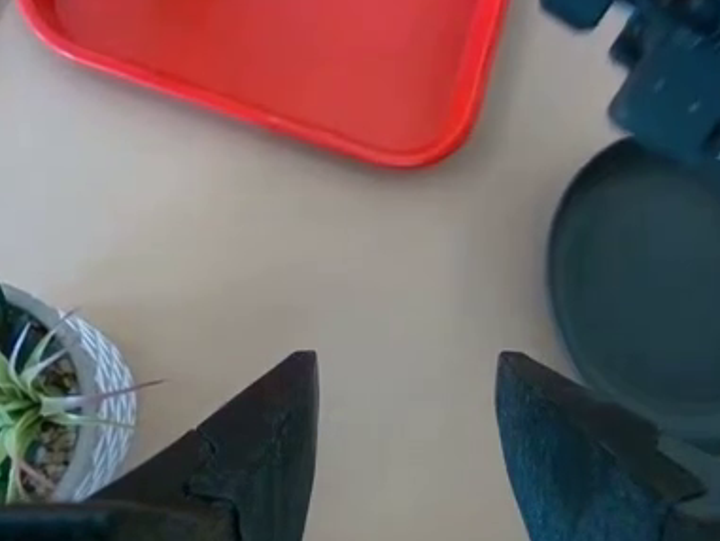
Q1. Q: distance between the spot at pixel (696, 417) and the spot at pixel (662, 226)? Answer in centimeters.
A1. 15 cm

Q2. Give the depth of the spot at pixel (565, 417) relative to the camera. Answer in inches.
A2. 3 in

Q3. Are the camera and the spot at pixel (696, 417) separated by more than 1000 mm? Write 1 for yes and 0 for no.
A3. 0

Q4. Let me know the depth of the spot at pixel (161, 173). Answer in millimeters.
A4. 446 mm

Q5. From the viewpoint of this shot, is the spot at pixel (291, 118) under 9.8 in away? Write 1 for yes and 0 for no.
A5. 0

